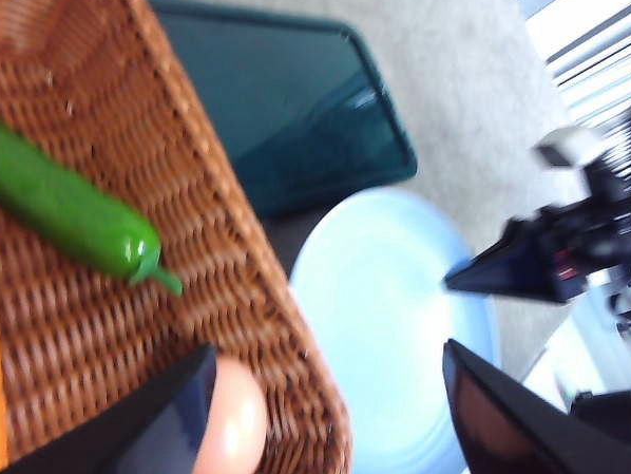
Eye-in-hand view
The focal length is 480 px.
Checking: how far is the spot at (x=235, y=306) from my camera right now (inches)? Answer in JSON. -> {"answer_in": 9.4}
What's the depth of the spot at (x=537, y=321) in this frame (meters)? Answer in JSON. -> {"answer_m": 0.519}
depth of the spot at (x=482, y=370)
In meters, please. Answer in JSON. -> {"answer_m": 0.105}
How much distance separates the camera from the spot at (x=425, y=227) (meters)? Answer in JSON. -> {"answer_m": 0.385}
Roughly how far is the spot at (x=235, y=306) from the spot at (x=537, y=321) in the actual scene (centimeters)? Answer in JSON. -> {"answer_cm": 40.3}
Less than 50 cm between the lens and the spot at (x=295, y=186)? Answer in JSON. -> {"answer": true}
